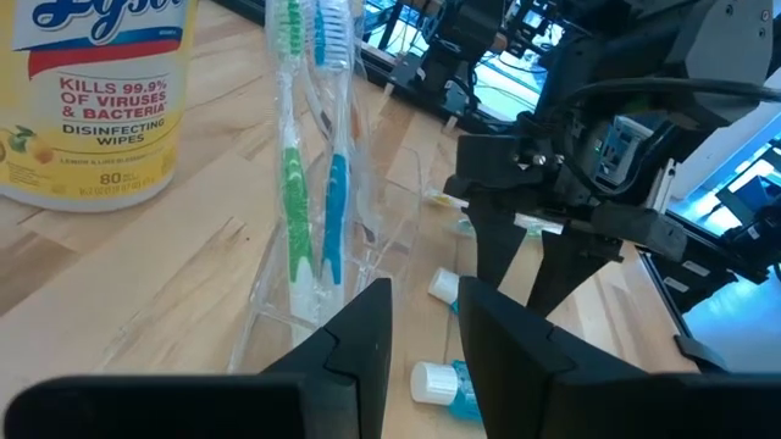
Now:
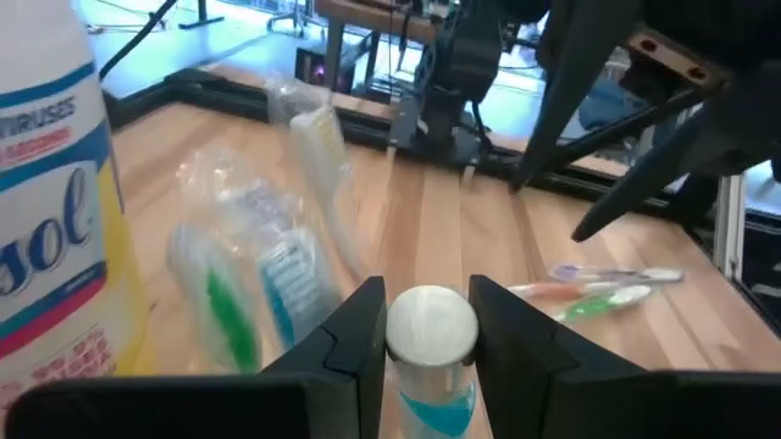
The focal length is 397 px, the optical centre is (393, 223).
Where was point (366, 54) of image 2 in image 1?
[384, 25]
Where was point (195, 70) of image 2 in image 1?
out of view
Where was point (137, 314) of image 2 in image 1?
[183, 94]
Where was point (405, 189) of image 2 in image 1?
[395, 118]
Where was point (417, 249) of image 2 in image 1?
[394, 158]
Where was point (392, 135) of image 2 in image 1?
[392, 74]
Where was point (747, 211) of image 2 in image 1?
[675, 214]
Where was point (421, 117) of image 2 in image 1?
[421, 65]
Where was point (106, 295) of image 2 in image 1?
[176, 58]
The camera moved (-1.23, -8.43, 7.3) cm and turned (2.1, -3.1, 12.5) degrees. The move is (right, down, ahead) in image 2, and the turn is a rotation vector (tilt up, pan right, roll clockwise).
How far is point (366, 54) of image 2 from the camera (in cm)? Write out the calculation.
Match in image 1: (384, 25)
Lens distortion: small
With the camera's turn undone = (384, 25) rotated by (-2.1, 3.1, -12.5) degrees = (365, 47)
Shift in y = 47 − 54 = -7 px, too small to triangulate
Depth ≈ 273.8 cm
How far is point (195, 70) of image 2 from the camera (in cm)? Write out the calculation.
Match in image 1: out of view, so can't triangulate
Depth ≈ 59.0 cm
